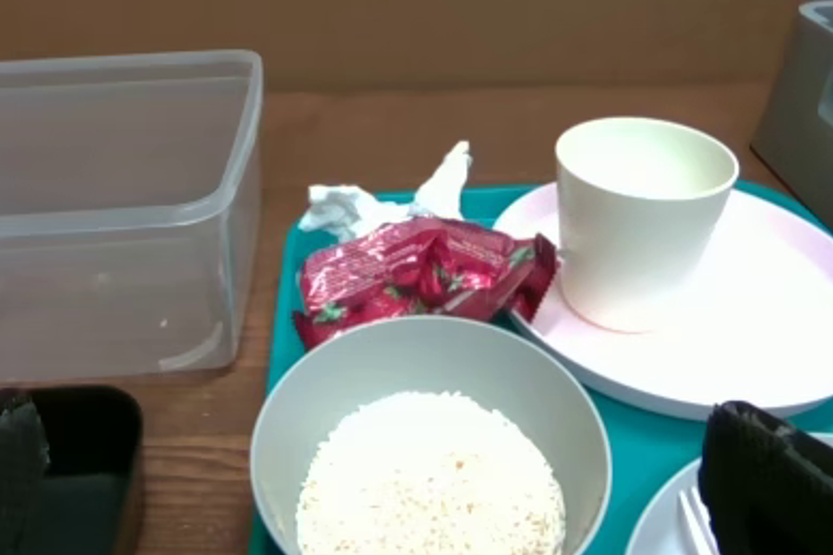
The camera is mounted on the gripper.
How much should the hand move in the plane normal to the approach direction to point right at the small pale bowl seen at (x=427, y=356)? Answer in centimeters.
2.2 cm right and 11.8 cm down
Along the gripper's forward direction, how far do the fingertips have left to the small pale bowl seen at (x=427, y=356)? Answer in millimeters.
154 mm
